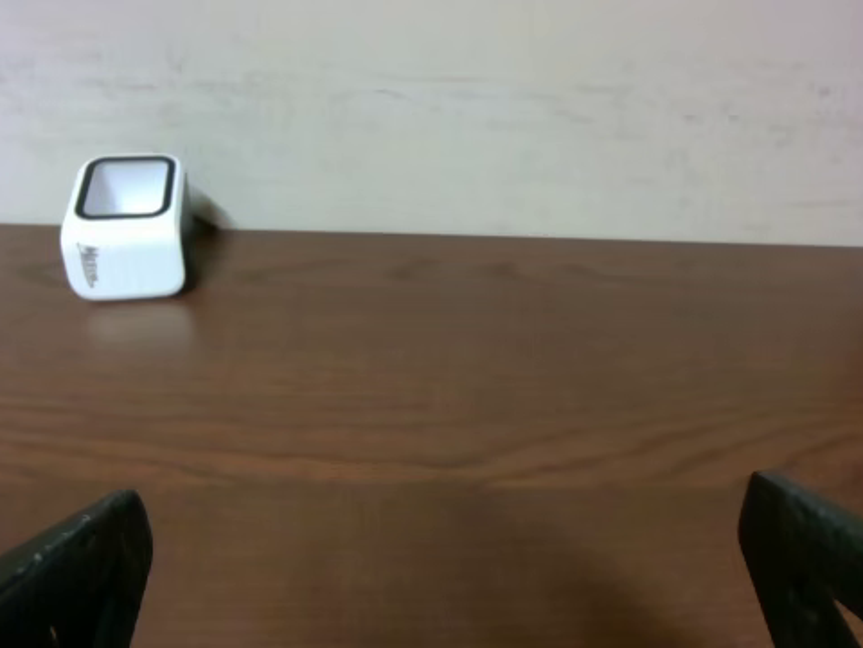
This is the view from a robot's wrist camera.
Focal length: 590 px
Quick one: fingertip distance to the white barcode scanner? 44.4 centimeters
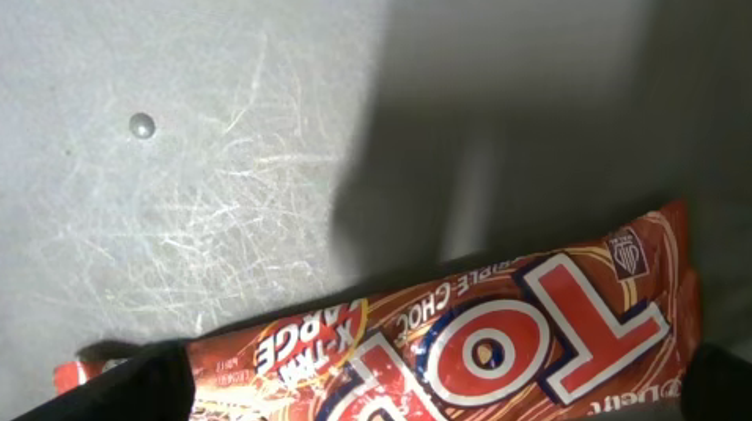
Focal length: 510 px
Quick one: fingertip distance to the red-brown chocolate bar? 5.3 centimeters
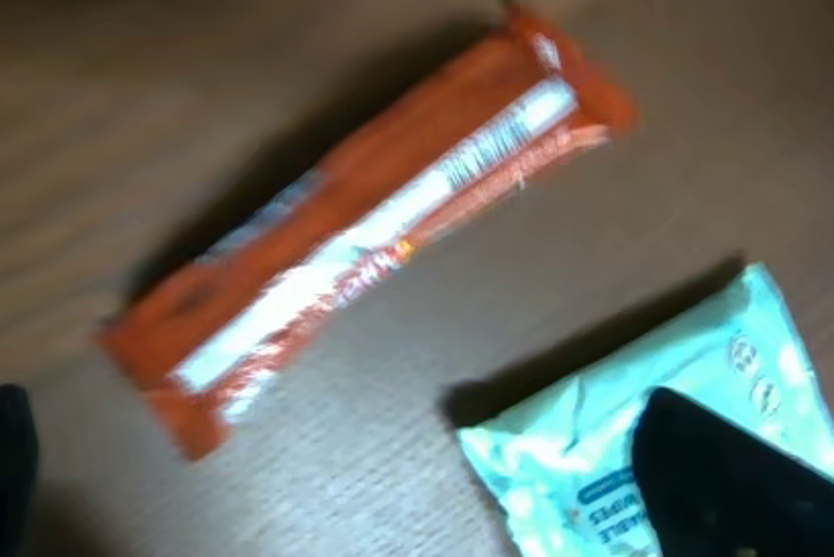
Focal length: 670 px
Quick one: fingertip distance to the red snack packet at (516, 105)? 13.4 centimeters
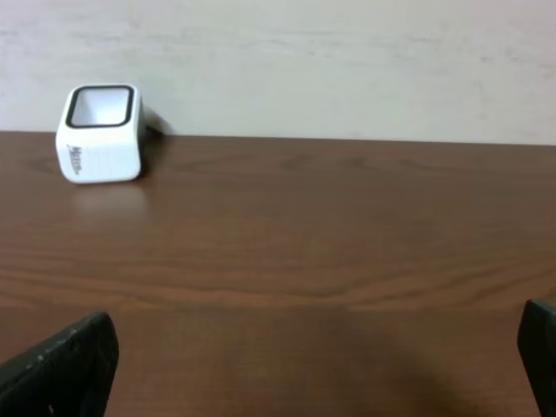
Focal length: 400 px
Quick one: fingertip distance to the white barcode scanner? 44.4 centimeters
